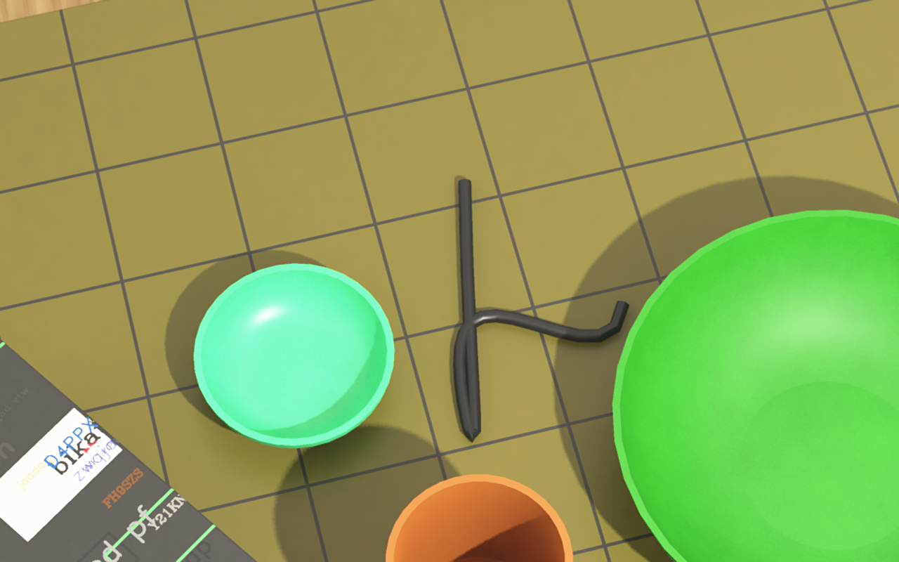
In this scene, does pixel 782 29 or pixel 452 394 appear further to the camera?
pixel 782 29

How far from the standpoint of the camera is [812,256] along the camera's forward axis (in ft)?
3.888

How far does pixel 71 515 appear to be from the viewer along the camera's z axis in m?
1.095

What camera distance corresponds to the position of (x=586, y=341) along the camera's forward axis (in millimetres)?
1200

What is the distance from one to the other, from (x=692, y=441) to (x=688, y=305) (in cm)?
5.8

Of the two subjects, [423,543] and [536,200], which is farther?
[536,200]

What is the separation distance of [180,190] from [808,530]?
1.052 ft

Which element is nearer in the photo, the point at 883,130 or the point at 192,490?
the point at 192,490

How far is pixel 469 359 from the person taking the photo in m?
1.194

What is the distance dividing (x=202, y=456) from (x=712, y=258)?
0.772ft

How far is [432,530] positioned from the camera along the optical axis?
1111 mm

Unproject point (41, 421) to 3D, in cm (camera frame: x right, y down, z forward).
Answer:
(-16.6, 5.7, 111.4)

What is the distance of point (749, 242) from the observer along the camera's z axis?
117.2 cm

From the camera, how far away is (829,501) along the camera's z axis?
3.824 feet

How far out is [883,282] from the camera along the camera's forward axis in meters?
1.187

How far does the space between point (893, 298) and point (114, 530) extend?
0.353 meters

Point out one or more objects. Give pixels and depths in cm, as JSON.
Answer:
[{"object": "bowl", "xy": [293, 355], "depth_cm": 119.7}]

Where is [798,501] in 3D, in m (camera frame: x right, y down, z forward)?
(0.149, 0.094, 1.166)
